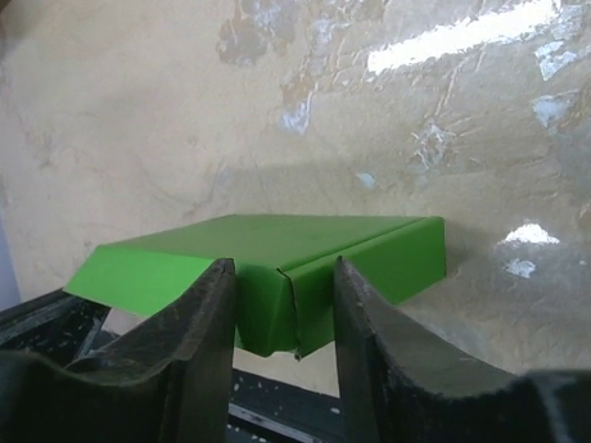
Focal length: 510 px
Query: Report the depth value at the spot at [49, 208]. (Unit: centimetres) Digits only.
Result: 49.3
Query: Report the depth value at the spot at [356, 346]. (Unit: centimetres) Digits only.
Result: 9.2
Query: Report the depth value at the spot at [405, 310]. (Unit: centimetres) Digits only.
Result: 21.4
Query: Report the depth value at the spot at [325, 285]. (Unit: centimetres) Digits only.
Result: 14.1
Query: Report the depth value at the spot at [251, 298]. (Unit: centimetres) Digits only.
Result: 13.8
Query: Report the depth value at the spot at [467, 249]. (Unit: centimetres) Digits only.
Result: 18.8
